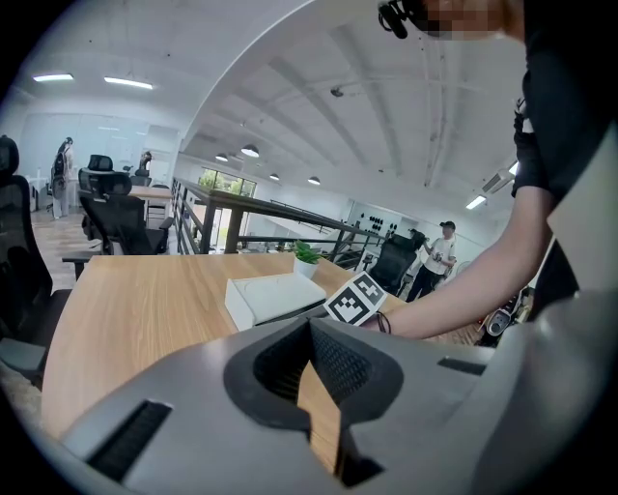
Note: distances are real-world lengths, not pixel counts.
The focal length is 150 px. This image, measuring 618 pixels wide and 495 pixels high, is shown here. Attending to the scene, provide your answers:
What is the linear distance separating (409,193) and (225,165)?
7657 mm

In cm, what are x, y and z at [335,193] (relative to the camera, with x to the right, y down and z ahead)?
(108.3, -222.4, 572.2)

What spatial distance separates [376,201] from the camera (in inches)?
203.73

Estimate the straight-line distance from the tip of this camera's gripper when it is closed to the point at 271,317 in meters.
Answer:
0.21

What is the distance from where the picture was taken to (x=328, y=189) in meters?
5.78

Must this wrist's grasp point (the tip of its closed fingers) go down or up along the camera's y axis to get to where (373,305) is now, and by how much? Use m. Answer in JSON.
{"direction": "down", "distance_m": 0.035}

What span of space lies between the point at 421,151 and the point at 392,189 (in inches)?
79.59

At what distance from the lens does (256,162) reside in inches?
228.57

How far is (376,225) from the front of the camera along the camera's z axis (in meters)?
5.44

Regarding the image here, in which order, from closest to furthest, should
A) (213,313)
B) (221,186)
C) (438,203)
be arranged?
1. (213,313)
2. (438,203)
3. (221,186)

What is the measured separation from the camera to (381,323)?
0.21 meters

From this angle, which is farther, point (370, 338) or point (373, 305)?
point (373, 305)

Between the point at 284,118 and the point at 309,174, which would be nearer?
the point at 284,118

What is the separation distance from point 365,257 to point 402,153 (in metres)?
3.52

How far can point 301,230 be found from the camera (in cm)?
634.7

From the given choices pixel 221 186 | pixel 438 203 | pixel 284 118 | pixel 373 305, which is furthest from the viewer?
pixel 221 186

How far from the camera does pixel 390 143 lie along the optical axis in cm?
314.6

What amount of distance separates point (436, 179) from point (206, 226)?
5.75m

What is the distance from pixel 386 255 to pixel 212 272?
222.1cm

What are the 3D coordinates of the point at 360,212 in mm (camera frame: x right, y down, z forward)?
(2077, -1446, 5610)

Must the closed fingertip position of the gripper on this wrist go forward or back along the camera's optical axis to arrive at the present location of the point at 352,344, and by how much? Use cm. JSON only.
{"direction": "back", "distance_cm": 4.2}

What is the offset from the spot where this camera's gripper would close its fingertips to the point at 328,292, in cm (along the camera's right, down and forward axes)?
(7.6, 13.7, 49.6)

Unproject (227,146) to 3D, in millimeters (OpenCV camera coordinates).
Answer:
(-3496, -4354, 5026)

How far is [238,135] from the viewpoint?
4.32 m

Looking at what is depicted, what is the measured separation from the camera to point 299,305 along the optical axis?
34.9 cm

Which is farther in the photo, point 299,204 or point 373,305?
point 299,204

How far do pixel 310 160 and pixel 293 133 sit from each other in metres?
1.74
